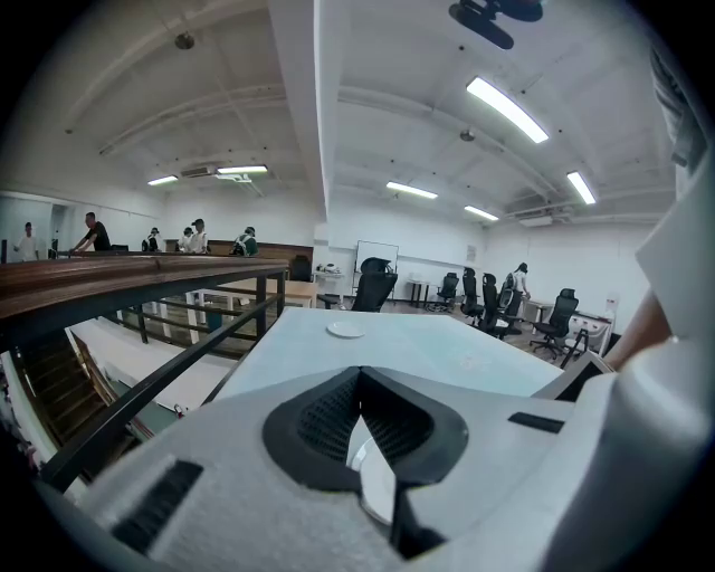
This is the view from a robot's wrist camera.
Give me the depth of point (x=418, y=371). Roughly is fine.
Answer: Approximately 41 cm.
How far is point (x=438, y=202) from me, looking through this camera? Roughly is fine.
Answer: Approximately 469 cm.
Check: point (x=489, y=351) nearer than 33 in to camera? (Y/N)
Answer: Y.
